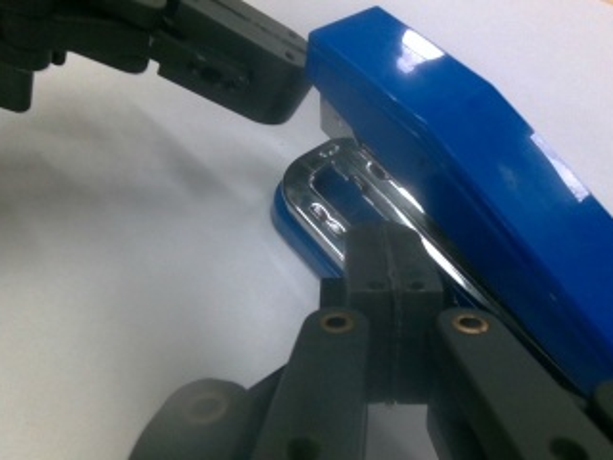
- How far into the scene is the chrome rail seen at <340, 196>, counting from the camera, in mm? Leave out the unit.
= 120
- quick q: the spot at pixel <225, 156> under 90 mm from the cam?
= no
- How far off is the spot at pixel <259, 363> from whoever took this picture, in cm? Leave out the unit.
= 11.3
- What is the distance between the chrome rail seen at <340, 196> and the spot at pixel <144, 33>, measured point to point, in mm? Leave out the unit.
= 63
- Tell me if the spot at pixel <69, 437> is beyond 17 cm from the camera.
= no
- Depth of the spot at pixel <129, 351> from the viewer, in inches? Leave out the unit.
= 4.6
